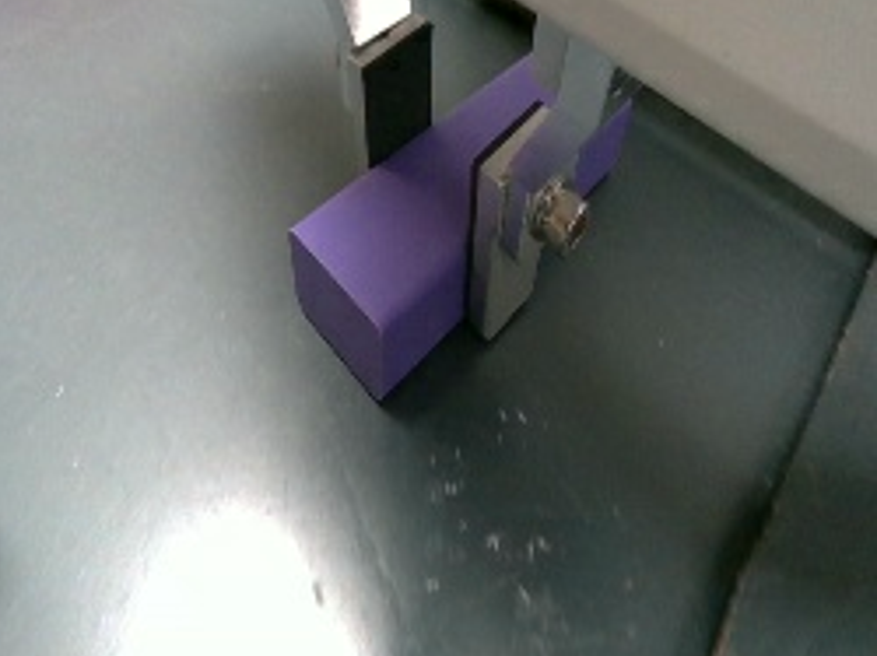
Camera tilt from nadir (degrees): 40
